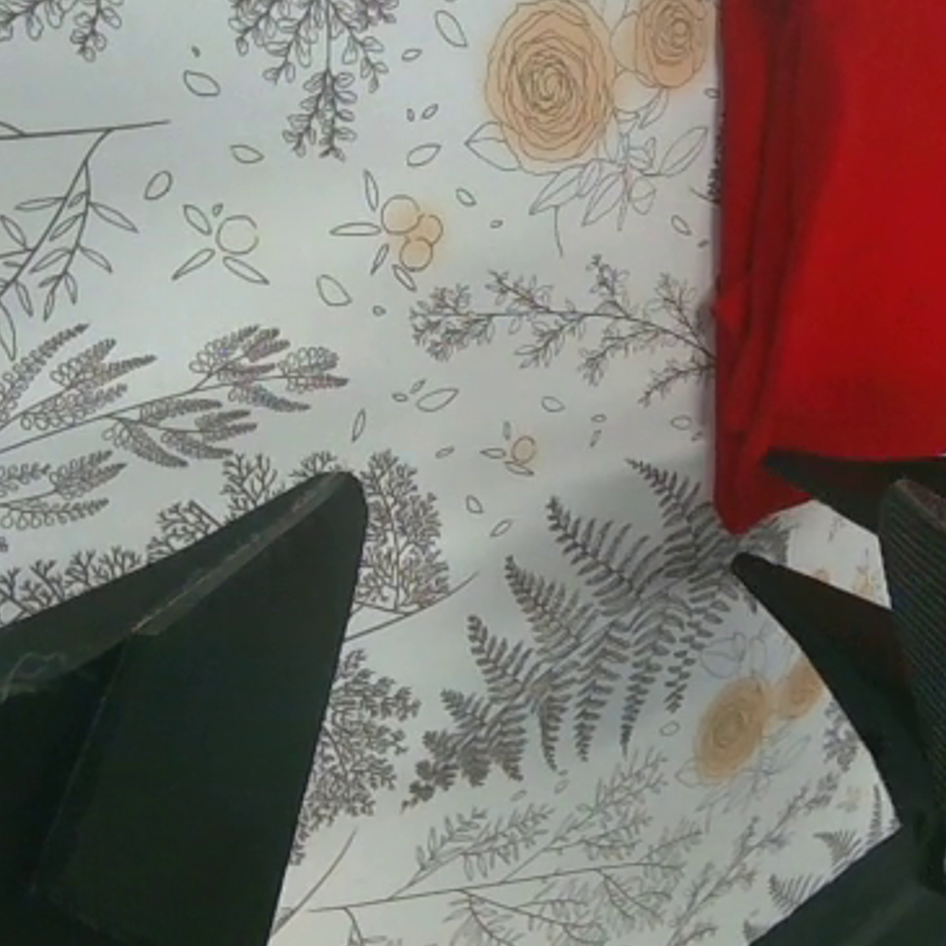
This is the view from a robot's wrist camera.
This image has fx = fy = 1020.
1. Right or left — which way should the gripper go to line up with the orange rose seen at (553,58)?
Left
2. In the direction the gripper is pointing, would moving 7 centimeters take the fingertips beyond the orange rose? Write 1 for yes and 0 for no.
0
